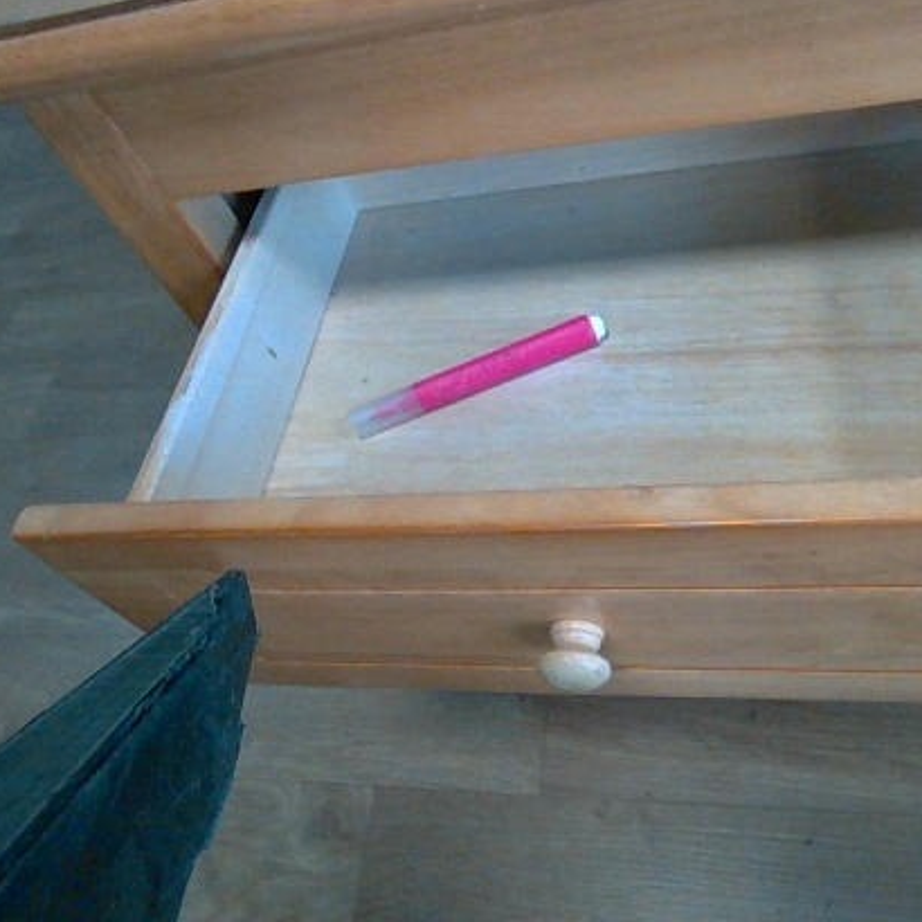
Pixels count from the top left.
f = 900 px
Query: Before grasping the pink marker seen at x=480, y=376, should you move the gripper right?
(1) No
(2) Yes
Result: (1)
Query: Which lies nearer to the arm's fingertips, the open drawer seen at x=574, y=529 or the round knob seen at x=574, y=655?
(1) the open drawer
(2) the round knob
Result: (1)
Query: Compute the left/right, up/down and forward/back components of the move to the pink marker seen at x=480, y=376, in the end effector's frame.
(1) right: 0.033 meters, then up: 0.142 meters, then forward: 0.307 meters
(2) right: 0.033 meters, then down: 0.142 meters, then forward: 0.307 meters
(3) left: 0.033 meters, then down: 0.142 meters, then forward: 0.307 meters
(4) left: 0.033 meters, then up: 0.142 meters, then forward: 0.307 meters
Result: (3)
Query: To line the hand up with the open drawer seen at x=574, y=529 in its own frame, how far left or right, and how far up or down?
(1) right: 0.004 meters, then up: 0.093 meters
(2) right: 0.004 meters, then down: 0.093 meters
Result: (2)
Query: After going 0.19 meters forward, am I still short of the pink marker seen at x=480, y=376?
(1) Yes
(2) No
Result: (1)
